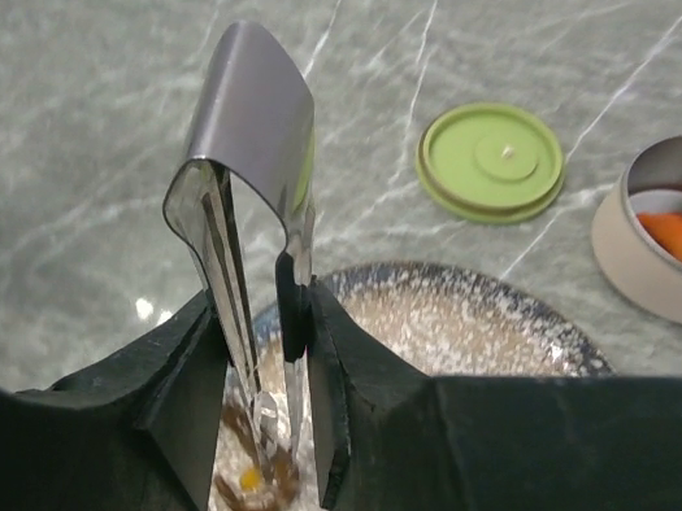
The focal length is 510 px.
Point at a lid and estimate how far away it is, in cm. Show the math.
Pixel: (490, 162)
Endpoints: (416, 163), (563, 163)
Size in the image = 563 − 416 = 147 px
Physical size ≈ 10.9 cm
Distance from the camera = focal length × physical size / size in the image = 510 × 10.9 / 147 = 37.8 cm
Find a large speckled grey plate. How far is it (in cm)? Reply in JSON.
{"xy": [452, 320], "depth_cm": 34.3}
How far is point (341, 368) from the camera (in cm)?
8.3
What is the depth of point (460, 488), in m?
0.030
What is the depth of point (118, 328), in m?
0.384
